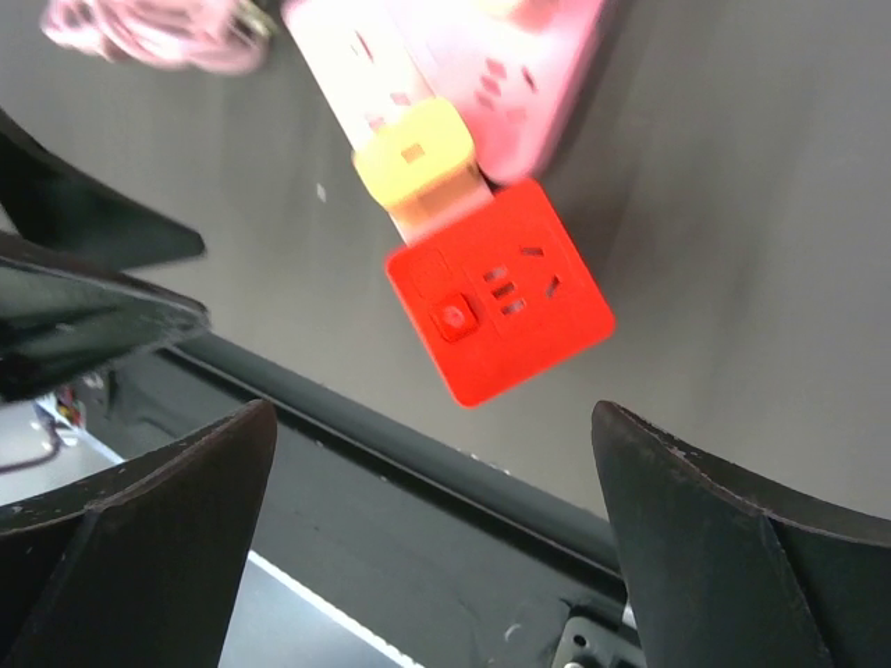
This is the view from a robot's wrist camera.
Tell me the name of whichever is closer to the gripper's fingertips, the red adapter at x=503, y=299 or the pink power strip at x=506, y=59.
red adapter
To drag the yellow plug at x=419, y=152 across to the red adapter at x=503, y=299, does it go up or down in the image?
down
